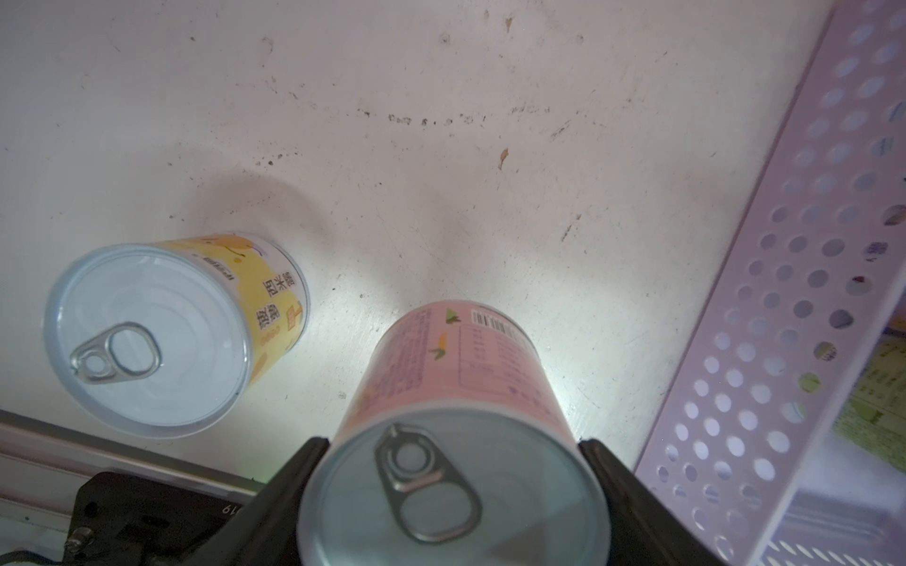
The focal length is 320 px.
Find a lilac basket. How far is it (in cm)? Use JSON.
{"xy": [764, 314], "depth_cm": 16.7}
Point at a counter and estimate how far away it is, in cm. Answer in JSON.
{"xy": [441, 146], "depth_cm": 17.5}
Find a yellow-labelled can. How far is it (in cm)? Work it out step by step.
Position in the image: (161, 334)
Edges: (168, 241), (188, 435)
Size in pixels = sqrt((188 - 168)^2 + (435 - 241)^2) = 195 px
Physical size ≈ 7.3 cm
Distance from the camera = focal length * physical size / size in pixels = 320 * 7.3 / 195 = 12.0 cm
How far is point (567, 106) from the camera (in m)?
0.177
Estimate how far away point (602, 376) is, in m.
0.210
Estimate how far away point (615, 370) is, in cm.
21.0
